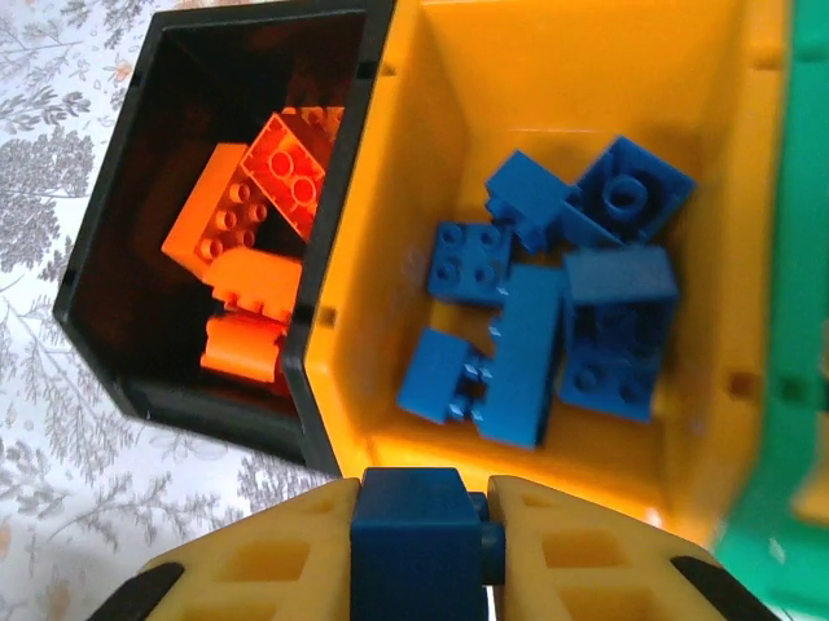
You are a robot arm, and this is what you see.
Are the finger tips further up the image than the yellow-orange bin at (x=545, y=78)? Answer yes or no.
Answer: no
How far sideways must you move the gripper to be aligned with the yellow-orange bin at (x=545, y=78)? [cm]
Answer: right by 4.9
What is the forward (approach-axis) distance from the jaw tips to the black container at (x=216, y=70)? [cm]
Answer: 19.5
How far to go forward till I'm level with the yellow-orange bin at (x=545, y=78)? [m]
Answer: 0.143
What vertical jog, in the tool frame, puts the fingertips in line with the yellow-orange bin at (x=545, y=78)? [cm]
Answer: up by 7.1
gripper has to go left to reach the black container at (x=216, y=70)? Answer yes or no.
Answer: yes
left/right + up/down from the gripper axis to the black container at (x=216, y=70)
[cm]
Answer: left by 9.5; up by 7.4
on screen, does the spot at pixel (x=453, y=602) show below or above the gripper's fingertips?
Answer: below
